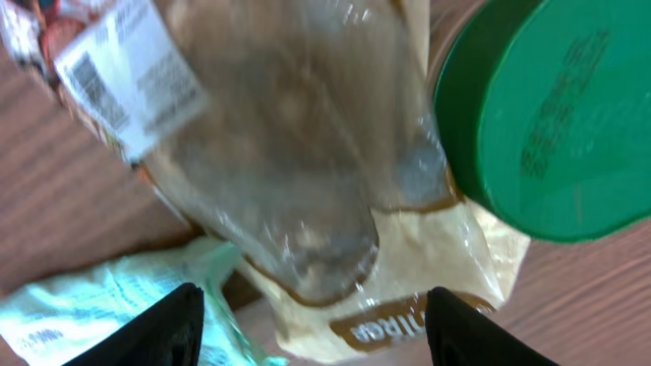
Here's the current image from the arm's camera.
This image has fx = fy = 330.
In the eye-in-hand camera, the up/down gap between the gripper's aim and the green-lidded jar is 2.4 in up.
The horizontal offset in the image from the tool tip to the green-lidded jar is 1.8 in right.
